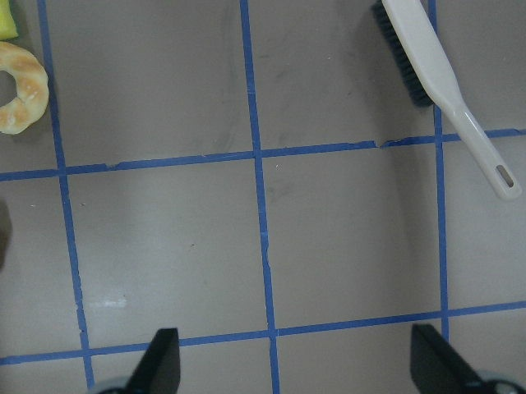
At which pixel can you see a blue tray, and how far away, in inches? I don't see the blue tray anywhere in the frame.
Please tell me how far I should go up or down in the gripper's frame to center on the white brush at pixel 445,74. 6.8 in up
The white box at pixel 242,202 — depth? There isn't a white box in this view.
